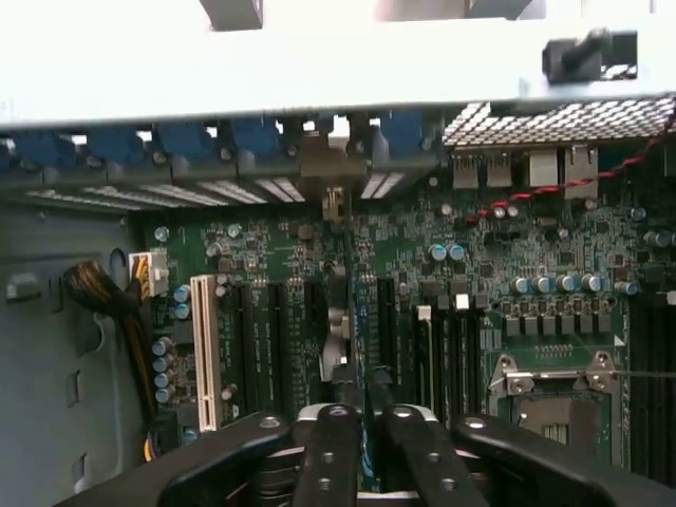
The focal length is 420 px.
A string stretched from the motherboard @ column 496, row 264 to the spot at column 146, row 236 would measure 20 centimeters.
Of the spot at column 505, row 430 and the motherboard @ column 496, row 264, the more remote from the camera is the motherboard @ column 496, row 264.
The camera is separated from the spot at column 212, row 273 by 24 centimeters.
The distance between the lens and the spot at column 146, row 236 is 24 centimeters.
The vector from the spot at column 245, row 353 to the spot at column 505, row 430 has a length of 17 centimeters.
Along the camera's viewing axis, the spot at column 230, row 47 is 8 centimeters out.
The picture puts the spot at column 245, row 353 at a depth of 24 centimeters.
